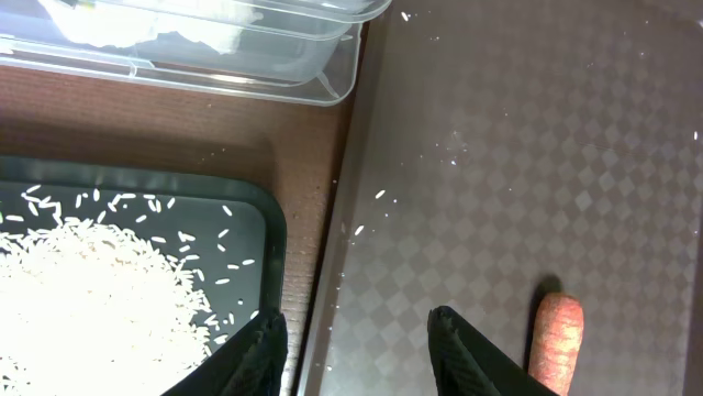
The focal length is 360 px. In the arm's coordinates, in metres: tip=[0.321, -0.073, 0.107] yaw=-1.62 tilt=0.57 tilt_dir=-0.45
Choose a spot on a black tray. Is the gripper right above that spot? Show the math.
Black tray: at (196, 216)
Where the gripper would land: (304, 268)
Error right in the picture ≈ -0.060 m
Error up in the picture ≈ 0.029 m
Picture right, in the arm's axes = (cos(yaw), sin(yaw)) = (cos(-1.62), sin(-1.62)) = (-0.049, -0.999)
Picture up, in the arm's axes = (-sin(yaw), cos(yaw)) = (0.999, -0.049)
Move = error right × picture right + error up × picture up = -0.060 × (-0.049, -0.999) + 0.029 × (0.999, -0.049) = (0.032, 0.059) m
New position = tip + move = (0.321, -0.073) + (0.032, 0.059) = (0.353, -0.014) m
Length of the move = √(0.032² + 0.059²) = 0.067 m
Lined up (within 0.02 m)? 0.067 ≥ 0.02, so no
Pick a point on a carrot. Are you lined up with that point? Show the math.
Carrot: at (557, 337)
Where the gripper would land: (304, 268)
Error right in the picture ≈ 0.152 m
Error up in the picture ≈ -0.043 m
Picture right, in the arm's axes = (cos(yaw), sin(yaw)) = (cos(-1.62), sin(-1.62)) = (-0.049, -0.999)
Picture up, in the arm's axes = (-sin(yaw), cos(yaw)) = (0.999, -0.049)
Move = error right × picture right + error up × picture up = 0.152 × (-0.049, -0.999) + (-0.043) × (0.999, -0.049) = (-0.050, -0.150) m
New position = tip + move = (0.321, -0.073) + (-0.050, -0.150) = (0.271, -0.223) m
Length of the move = √((-0.050)² + (-0.150)²) = 0.158 m
Lined up (within 0.02 m)? 0.158 ≥ 0.02, so no
